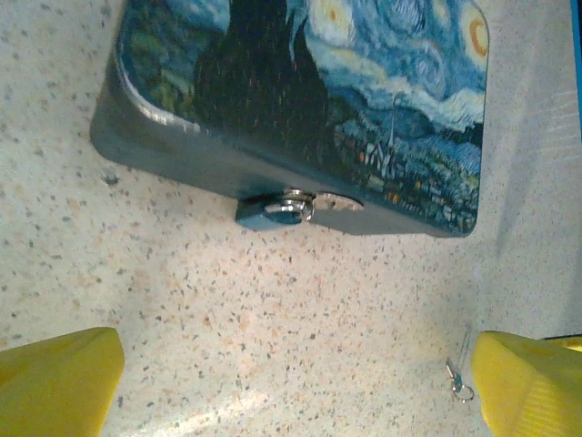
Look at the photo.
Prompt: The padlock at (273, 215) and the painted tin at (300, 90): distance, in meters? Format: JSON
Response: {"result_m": 0.065}

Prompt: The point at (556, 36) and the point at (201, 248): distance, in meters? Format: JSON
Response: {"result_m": 0.583}

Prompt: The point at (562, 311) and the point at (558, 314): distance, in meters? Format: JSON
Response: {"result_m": 0.012}

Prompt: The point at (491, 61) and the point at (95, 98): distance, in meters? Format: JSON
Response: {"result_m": 0.381}

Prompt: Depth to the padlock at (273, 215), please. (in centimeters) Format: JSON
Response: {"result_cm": 16.5}

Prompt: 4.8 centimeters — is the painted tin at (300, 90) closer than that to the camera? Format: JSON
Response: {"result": false}

